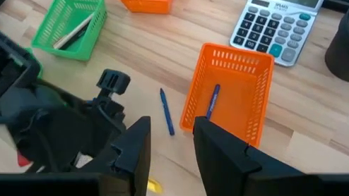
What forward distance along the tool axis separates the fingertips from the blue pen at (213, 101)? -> 26.5 cm forward.
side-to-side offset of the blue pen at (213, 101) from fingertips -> 9.2 cm to the right or so.
